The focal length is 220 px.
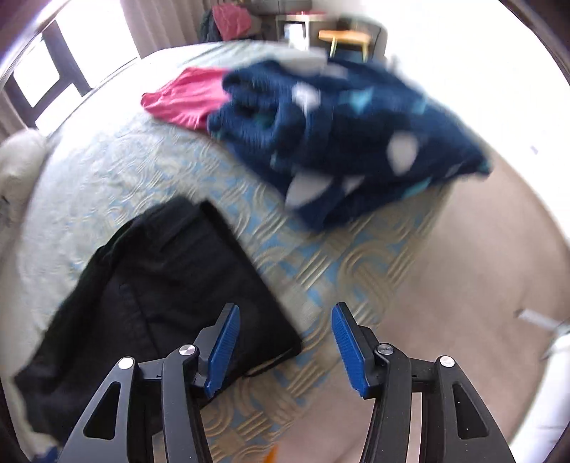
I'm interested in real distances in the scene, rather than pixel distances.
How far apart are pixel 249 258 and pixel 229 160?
130mm

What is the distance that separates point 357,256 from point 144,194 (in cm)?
26.9

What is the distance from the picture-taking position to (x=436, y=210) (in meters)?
0.205

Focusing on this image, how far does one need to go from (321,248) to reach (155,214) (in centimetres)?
16.8

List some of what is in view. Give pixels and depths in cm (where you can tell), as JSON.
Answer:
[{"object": "navy patterned fleece garment", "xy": [341, 135]}, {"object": "pink garment", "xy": [185, 95], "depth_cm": 29.4}]

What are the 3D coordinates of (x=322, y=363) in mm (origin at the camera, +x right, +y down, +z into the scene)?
(28, 94, 156)

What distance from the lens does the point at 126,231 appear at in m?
0.189

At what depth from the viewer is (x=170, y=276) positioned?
171 mm

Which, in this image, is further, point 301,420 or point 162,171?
point 162,171

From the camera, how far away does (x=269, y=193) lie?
0.727 ft

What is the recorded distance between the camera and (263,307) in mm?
166

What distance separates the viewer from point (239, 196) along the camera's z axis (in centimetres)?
22.5

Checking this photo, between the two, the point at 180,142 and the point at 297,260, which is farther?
the point at 180,142

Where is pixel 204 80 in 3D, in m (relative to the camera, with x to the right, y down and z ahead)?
(-0.157, -0.314, 0.314)

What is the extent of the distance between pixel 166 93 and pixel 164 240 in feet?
1.100

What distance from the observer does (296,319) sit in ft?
0.572

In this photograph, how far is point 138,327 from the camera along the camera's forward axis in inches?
6.01
